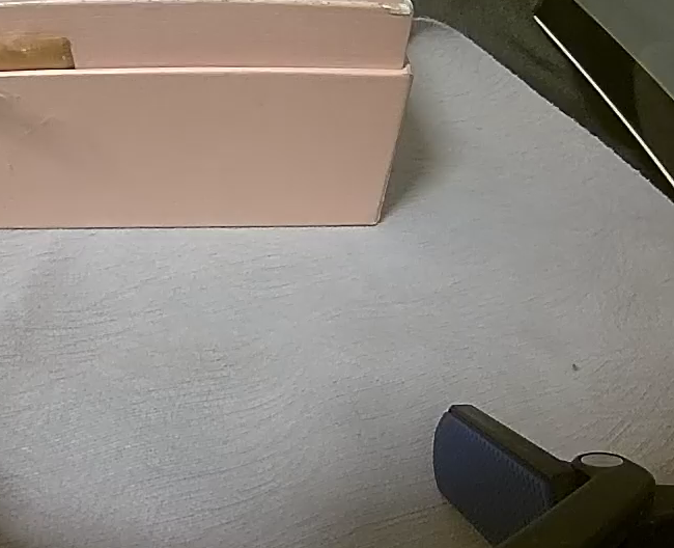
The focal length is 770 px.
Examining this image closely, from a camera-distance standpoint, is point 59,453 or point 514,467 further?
point 59,453

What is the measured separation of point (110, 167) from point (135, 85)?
0.02 meters

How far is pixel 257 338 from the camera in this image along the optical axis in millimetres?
166

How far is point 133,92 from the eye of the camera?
6.33 inches

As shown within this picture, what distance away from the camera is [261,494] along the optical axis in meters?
0.14

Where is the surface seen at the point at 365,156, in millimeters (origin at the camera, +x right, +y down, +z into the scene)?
(7, -28, 185)

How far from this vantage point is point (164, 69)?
0.521 ft

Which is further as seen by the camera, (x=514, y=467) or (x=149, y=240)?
(x=149, y=240)

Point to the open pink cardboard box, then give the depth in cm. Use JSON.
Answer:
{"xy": [35, 153], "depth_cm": 16.7}

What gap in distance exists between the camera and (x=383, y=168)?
18.9cm

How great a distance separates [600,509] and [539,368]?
0.08 metres

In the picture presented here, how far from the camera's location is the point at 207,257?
0.18m

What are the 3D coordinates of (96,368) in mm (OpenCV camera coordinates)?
(-49, 20, 154)

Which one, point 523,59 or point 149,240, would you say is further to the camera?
point 523,59

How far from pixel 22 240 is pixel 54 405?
0.05 m

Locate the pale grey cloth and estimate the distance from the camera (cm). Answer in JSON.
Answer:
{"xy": [222, 319], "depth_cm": 16.9}

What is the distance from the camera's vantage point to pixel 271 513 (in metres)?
0.14

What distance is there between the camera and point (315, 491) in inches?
5.49
